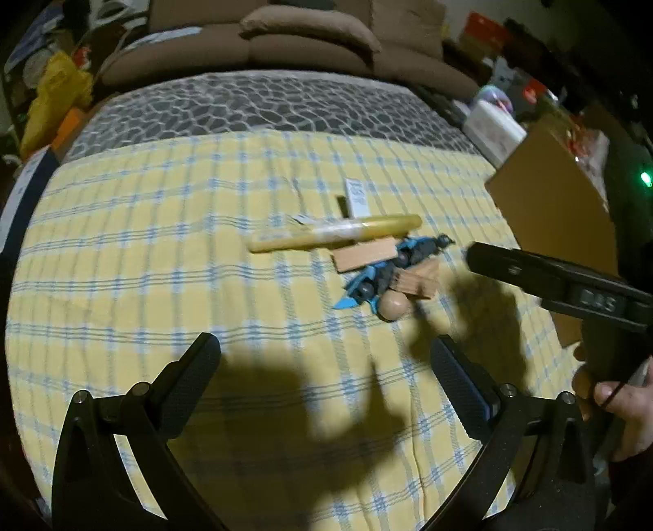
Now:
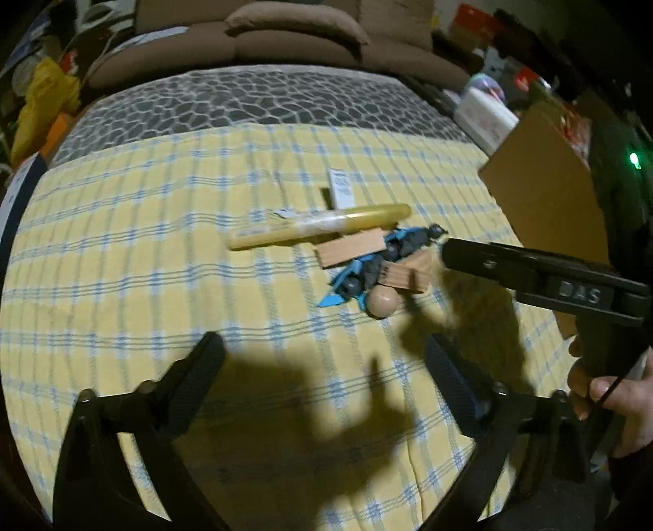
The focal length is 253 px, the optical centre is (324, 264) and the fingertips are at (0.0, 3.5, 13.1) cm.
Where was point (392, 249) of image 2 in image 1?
[402, 257]
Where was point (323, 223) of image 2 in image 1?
[340, 230]
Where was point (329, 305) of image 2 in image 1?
[343, 308]
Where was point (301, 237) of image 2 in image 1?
[319, 243]
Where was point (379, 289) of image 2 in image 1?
[391, 294]
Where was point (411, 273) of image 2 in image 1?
[420, 280]
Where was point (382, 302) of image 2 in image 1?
[393, 306]
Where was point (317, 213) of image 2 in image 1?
[333, 221]
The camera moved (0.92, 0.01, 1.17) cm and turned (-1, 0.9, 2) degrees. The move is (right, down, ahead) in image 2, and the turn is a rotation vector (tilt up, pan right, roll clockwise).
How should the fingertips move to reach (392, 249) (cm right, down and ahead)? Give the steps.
Match in image 1: (402, 257)
Lens distortion: small
With the camera's turn undone = (402, 257) rotated by (1, -0.9, -2) degrees = (397, 250)
Parallax in x = 397 - 392 = 5 px, too small to triangulate
Estimated depth ~ 19.6 cm
Right of the camera = (x - centre x) * depth / focal length = (392 - 324) * 19.6 / 253 = 5.3 cm
Down from the camera = (y - centre y) * depth / focal length = (249 - 264) * 19.6 / 253 = -1.2 cm
Offset = (right, down, depth) - fingertips = (5.3, -1.2, 19.6) - (0.0, 3.5, 13.1) = (5.3, -4.7, 6.5) cm
Between the fingers? no
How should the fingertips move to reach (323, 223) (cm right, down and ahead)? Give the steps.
Match in image 1: (340, 230)
Lens distortion: small
With the camera's turn undone = (340, 230) rotated by (1, -0.9, -2) degrees = (335, 225)
Parallax in x = 335 - 323 = 12 px
Pixels from centre = 335 - 324 = 11 px
Depth = (focal length * move right - pixels from centre * move ahead) / parallax = (253 * 0.92 - 11 * 1.17) / 12 = (232.76 - 12.87) / 12 = 219.89 / 12 = 18.3 cm
Right of the camera = (x - centre x) * depth / focal length = (323 - 324) * 18.3 / 253 = -0.1 cm
Down from the camera = (y - centre y) * depth / focal length = (223 - 264) * 18.3 / 253 = -3.0 cm
Offset = (right, down, depth) - fingertips = (-0.1, -3.0, 18.3) - (0.0, 3.5, 13.1) = (-0.1, -6.5, 5.2) cm
Between the fingers? no
